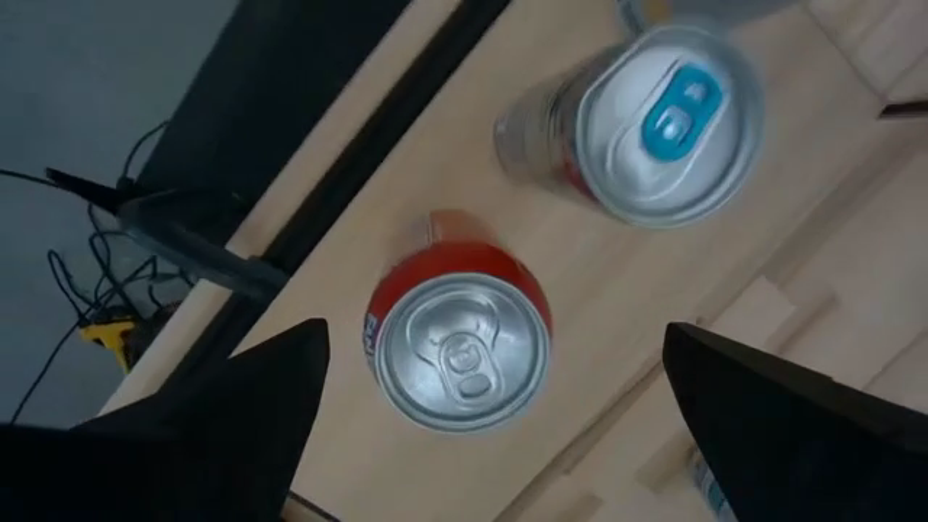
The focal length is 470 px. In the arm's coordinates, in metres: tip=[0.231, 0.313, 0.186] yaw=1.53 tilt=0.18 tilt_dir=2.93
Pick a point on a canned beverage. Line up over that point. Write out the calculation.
Canned beverage: at (458, 313)
Where the gripper would land: (497, 309)
Gap right in the picture ≈ -0.012 m
Gap up in the picture ≈ -0.001 m
Picture right, in the arm's axes = (cos(yaw), sin(yaw)) = (cos(1.53), sin(1.53)) = (0.041, 0.999)
Picture up, in the arm's axes = (-sin(yaw), cos(yaw)) = (-0.999, 0.041)
Move = gap right * picture right + gap up * picture up = -0.012 * (0.041, 0.999) + (-0.001) * (-0.999, 0.041) = (0.001, -0.012) m
Target = tip + move = (0.231, 0.313) + (0.001, -0.012) = (0.232, 0.301) m
Distance to move = sqrt(0.001^2 + (-0.012)^2) = 0.012 m
Already lined up (within 0.02 m)? 0.012 < 0.02, so yes
